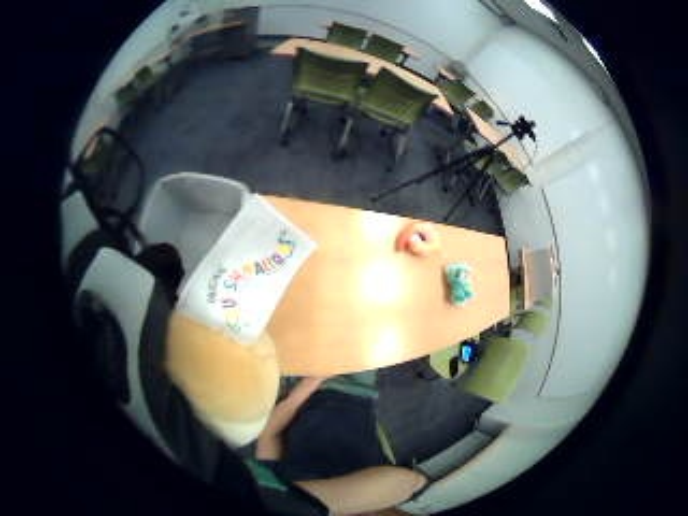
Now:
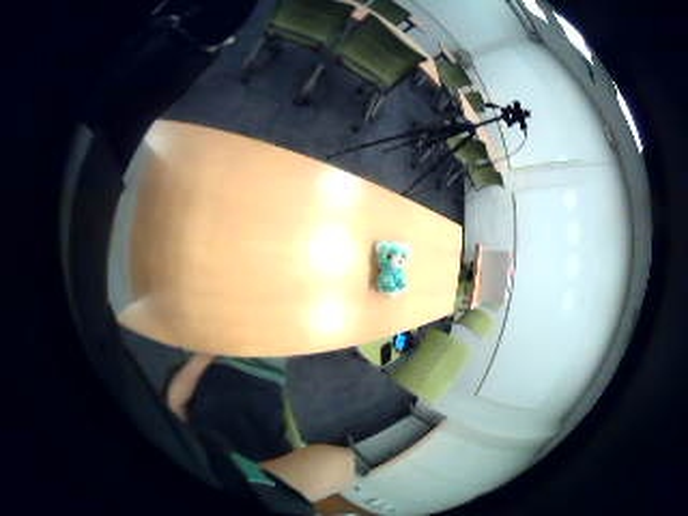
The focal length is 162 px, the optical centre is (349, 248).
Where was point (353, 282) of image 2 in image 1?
[433, 301]
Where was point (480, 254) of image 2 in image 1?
[524, 257]
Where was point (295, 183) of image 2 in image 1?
[388, 236]
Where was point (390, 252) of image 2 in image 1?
[457, 271]
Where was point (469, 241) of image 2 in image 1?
[513, 248]
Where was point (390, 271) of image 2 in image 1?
[459, 286]
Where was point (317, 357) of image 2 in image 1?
[386, 383]
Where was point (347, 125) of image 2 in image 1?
[382, 168]
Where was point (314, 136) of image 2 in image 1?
[359, 184]
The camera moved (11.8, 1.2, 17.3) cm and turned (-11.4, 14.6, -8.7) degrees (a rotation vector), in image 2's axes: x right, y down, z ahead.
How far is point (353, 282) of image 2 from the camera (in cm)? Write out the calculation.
Match in image 1: (433, 301)
Lens distortion: too large to triangulate
Estimated depth ≈ 40.7 cm
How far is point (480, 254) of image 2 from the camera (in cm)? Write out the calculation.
Match in image 1: (524, 257)
Lens distortion: too large to triangulate
Estimated depth ≈ 97.6 cm
